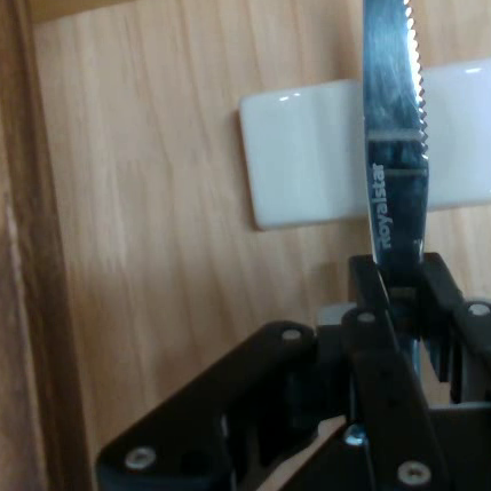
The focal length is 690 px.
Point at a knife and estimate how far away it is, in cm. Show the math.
Pixel: (396, 161)
Edges: (364, 116), (424, 113)
Apparent size = √((424 − 364)² + (116 − 113)²) = 60 px
Actual size ≈ 1.6 cm
Depth = focal length × actual size / apparent size = 690 × 1.6 / 60 = 18.4 cm
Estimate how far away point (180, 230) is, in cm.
24.1
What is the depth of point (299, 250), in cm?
23.2
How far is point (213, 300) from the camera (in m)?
0.24
